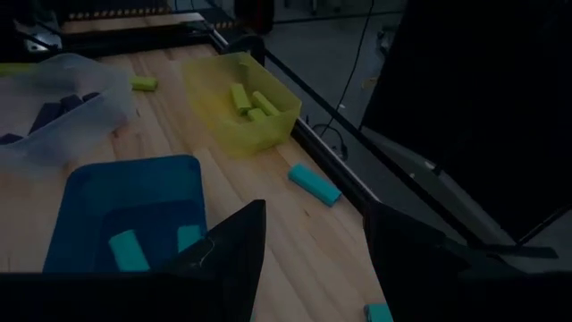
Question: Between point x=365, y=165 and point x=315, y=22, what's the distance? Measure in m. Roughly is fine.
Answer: roughly 2.1 m

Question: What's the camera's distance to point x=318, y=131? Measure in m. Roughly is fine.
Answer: roughly 1.9 m

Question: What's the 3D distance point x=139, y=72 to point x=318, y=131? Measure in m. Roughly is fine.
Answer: roughly 1.4 m

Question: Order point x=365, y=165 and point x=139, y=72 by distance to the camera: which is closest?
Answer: point x=139, y=72

